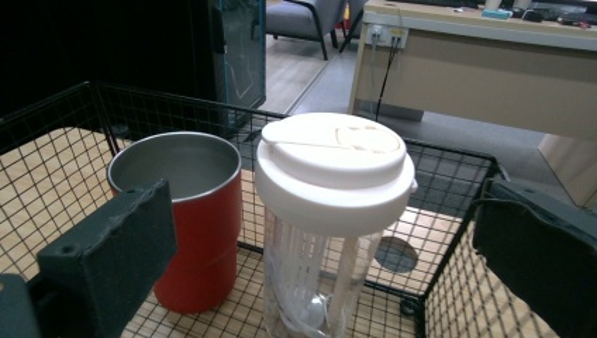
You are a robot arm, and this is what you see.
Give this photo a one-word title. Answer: Drinkware
Pixel (209, 24) is how far from the camera? Answer in metres. Answer in JSON. Answer: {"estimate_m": 1.2}
Camera distance of pixel (508, 130)? Answer in metres. Answer in JSON. Answer: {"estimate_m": 2.1}
how far away is pixel (244, 234) from the camera in this shot
Answer in metres. Answer in JSON. Answer: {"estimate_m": 0.3}
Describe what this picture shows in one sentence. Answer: A red tumbler and a clear cup with a white lid stand in a black wire basket between two dark gripper fingers, with office furniture in the background.
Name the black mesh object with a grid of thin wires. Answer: A wire basket
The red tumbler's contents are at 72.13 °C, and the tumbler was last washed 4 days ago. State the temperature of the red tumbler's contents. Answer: The red tumbler's contents are at 72.13 °C.
